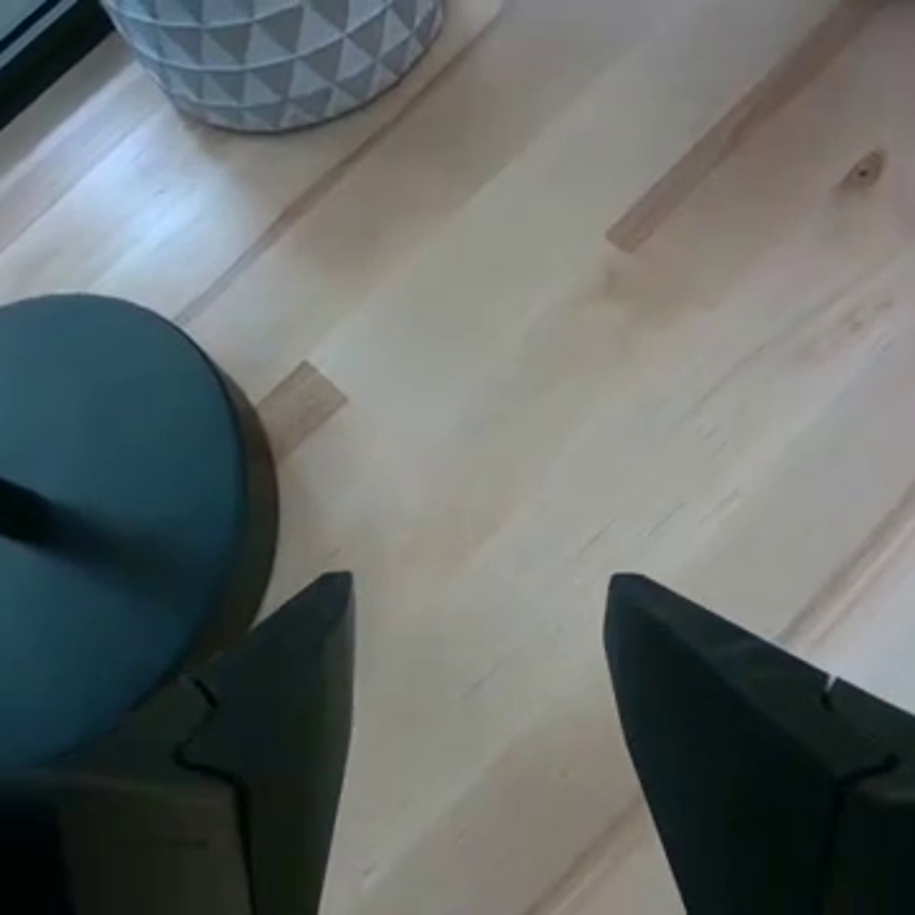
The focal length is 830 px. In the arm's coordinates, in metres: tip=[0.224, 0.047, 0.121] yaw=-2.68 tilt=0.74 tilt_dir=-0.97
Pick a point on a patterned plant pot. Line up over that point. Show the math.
Patterned plant pot: at (263, 64)
Going straight down, the gripper lands at: (508, 705)
Offset right in the image ~ -0.070 m
Offset up in the image ~ 0.203 m
Image right, in the arm's axes = (cos(yaw), sin(yaw)) = (cos(-2.68), sin(-2.68)) = (-0.895, -0.445)
Image up, in the arm's axes = (-sin(yaw), cos(yaw)) = (0.445, -0.895)
Move = offset right * image right + offset up * image up = -0.070 * (-0.895, -0.445) + 0.203 * (0.445, -0.895) = (0.153, -0.151) m
Goal = tip + move = (0.224, 0.047) + (0.153, -0.151) = (0.377, -0.104) m
Distance to move = sqrt(0.153**2 + (-0.151)**2) = 0.215 m
Lined up before the move (within 0.02 m)? 0.215 >= 0.02, so no
